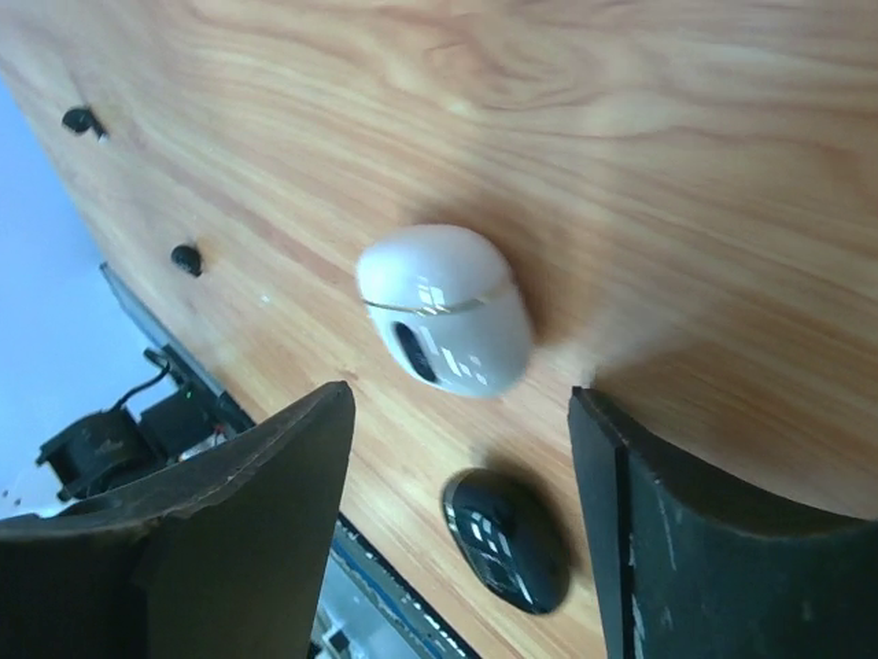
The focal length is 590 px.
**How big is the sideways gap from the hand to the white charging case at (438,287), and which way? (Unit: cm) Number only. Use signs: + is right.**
-0.5

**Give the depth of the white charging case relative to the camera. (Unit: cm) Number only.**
13.3

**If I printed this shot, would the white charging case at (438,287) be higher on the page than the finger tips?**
yes

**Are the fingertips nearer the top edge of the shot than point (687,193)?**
no

